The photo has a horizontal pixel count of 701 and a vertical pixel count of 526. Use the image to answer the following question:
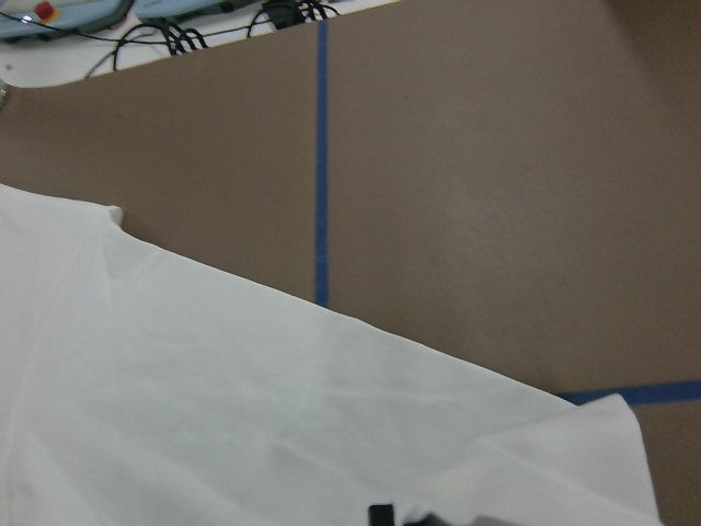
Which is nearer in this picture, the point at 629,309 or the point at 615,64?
the point at 629,309

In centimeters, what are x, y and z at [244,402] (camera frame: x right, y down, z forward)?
(-7.7, 10.1, 36.2)

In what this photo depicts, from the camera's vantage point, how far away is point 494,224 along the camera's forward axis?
394 mm

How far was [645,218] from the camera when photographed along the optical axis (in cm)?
35.7

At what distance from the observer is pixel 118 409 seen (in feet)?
1.321

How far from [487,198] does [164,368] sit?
29.2 centimetres

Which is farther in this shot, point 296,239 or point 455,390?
point 296,239

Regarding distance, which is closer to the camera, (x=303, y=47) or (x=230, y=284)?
(x=230, y=284)

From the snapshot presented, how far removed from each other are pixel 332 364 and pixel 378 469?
78mm

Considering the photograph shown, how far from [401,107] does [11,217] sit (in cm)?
42.9

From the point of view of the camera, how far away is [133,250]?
48.6cm

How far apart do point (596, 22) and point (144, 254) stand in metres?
0.480

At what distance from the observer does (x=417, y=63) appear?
0.511m

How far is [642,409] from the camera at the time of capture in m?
0.292

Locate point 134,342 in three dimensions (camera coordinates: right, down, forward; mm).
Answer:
(-186, 69, 432)

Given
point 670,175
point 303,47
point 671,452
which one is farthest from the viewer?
point 303,47

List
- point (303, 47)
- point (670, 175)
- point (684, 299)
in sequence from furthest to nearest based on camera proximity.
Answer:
point (303, 47), point (670, 175), point (684, 299)

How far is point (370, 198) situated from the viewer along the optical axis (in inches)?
17.60

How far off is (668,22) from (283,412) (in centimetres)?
47.0

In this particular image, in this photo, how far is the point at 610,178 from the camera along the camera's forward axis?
385mm

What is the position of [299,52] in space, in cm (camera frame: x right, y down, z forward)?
(-5.7, -22.9, 55.5)

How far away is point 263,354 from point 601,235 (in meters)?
0.260

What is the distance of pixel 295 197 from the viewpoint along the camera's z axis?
475 mm
